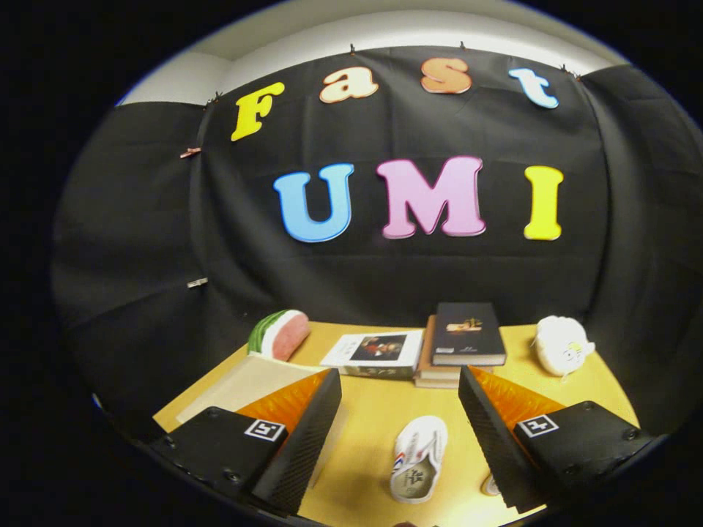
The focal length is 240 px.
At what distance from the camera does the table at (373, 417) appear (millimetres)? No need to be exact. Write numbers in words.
four hundred twenty-two millimetres
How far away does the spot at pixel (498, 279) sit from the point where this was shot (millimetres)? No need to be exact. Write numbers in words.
seven hundred sixty-seven millimetres
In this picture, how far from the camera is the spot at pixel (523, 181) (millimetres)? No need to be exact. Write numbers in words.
six hundred forty-two millimetres
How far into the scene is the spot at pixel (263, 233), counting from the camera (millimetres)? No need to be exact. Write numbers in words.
one thousand eight millimetres
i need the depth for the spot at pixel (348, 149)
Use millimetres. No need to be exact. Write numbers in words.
eight hundred one millimetres
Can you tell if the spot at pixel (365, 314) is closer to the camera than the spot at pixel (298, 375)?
no
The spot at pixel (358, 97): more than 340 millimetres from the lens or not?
yes
